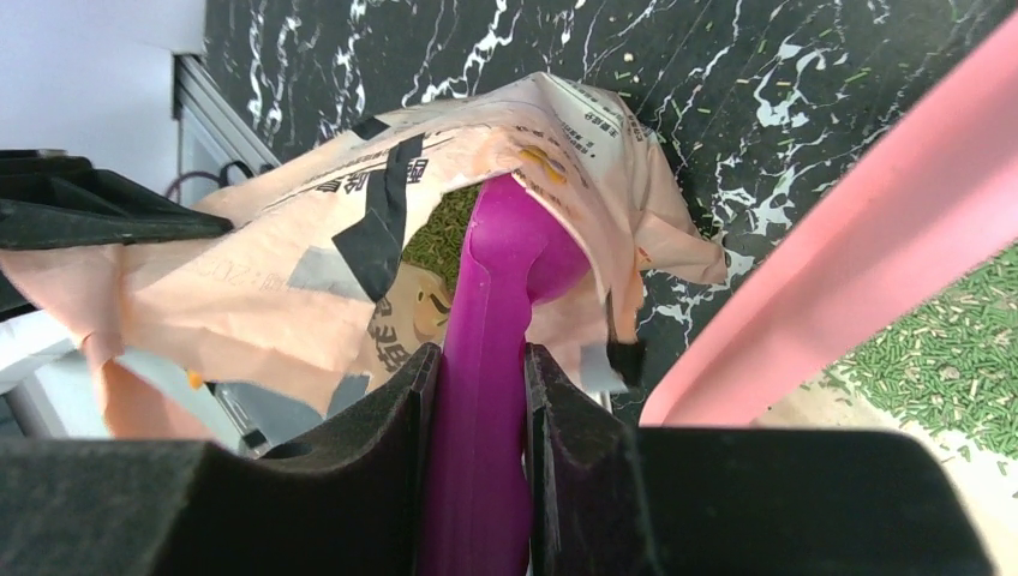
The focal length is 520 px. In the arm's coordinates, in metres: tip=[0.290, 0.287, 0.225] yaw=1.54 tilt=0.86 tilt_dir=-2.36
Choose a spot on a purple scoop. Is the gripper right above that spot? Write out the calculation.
Purple scoop: pixel (498, 312)
Spot straight below the gripper: (560, 316)
Error right in the picture: about 0.008 m (as if seen from straight overhead; perspective puts the point's pixel left of the landing spot)
Error up in the picture: about 0.014 m
Picture right, in the arm's axes = (cos(yaw), sin(yaw)) = (cos(1.54), sin(1.54)) = (0.031, 1.000)
Picture up, in the arm's axes = (-sin(yaw), cos(yaw)) = (-1.000, 0.031)
Move = error right * picture right + error up * picture up = 0.008 * (0.031, 1.000) + 0.014 * (-1.000, 0.031) = (-0.014, 0.008) m
Target = tip + move = (0.290, 0.287) + (-0.014, 0.008) = (0.276, 0.295) m
Length of the move = sqrt((-0.014)^2 + 0.008^2) = 0.016 m
Lined up (within 0.02 m)? 0.016 < 0.02, so yes
